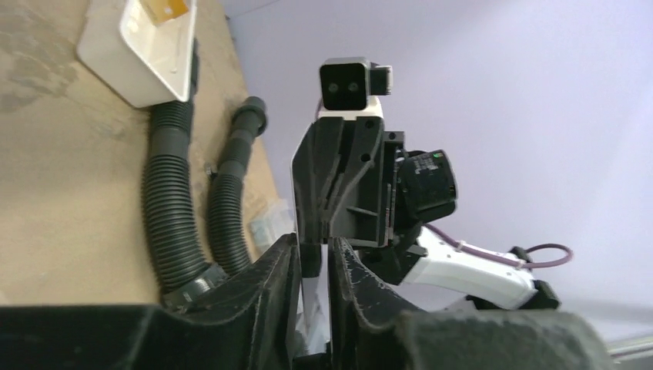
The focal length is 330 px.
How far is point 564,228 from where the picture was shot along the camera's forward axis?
768 millimetres

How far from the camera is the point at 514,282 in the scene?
0.423 m

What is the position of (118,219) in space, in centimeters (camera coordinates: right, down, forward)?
(-20.8, 3.2, 32.2)

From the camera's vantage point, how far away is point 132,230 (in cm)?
33.5

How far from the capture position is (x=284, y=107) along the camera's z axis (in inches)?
33.53

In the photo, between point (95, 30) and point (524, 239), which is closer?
point (95, 30)

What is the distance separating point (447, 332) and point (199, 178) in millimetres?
502

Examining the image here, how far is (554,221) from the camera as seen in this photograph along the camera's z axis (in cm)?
77.0

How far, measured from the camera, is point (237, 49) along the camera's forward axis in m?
0.864

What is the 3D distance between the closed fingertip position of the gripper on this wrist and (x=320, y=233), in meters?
0.040

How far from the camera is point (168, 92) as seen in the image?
0.368 metres

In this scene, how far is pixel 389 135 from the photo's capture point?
0.929 ft

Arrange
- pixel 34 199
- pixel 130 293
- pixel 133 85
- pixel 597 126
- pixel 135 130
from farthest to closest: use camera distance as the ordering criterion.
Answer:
pixel 597 126
pixel 135 130
pixel 133 85
pixel 130 293
pixel 34 199

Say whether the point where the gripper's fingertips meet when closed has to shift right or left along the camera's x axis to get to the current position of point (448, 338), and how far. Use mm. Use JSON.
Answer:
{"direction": "right", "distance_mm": 18}

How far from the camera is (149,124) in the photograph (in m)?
0.407

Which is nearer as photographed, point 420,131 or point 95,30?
point 95,30

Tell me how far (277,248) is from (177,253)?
0.265 m

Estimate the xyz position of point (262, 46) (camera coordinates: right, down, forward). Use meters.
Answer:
(-0.177, -0.360, 0.853)

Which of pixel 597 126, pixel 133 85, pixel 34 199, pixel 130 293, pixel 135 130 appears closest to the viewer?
pixel 34 199

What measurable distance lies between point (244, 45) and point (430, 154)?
27.43 inches

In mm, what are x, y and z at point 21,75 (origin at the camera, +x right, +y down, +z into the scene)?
(-251, -90, 267)

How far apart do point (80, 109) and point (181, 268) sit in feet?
0.593

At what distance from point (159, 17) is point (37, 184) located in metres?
0.310

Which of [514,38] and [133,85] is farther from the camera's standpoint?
[514,38]

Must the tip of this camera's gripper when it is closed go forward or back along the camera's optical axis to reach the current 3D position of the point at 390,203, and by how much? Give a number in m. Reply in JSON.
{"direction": "forward", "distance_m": 0.120}

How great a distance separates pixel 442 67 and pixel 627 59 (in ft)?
1.287

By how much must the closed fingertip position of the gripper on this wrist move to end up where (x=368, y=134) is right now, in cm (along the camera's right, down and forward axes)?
(3.6, -6.5, 11.0)
